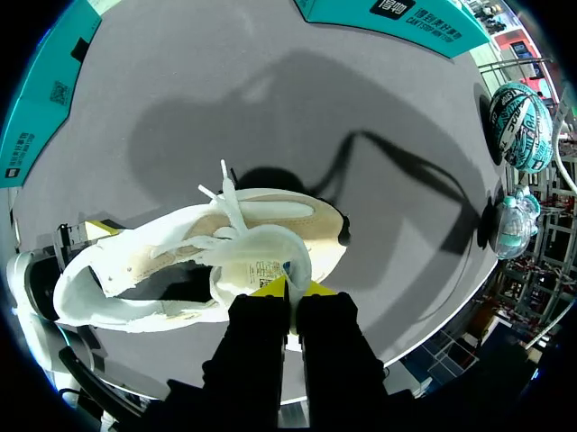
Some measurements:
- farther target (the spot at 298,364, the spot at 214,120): The spot at 298,364.
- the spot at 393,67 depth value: 7.6 in.
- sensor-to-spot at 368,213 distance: 8.1 in.
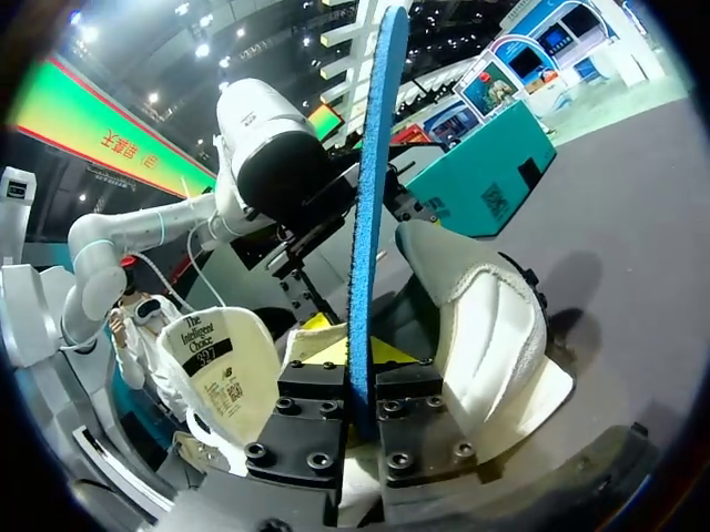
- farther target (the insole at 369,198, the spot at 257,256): The spot at 257,256.
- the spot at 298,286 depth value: 7.1 in.
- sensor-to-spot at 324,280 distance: 100.5 in.
